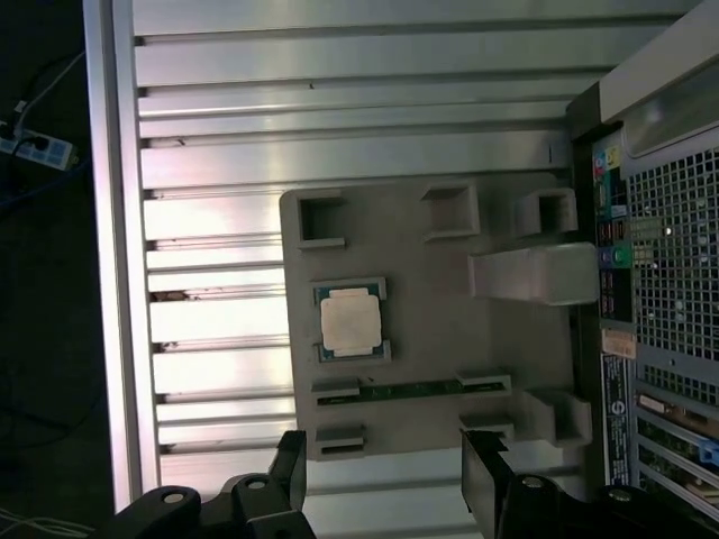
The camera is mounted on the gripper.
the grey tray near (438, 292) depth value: 34 centimetres
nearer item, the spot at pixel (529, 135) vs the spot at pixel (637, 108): The spot at pixel (637, 108)
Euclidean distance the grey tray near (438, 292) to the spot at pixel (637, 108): 17 centimetres
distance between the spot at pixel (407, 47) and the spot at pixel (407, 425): 29 centimetres
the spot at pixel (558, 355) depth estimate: 35 centimetres
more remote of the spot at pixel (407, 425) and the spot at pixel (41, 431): The spot at pixel (41, 431)
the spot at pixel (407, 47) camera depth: 35 centimetres
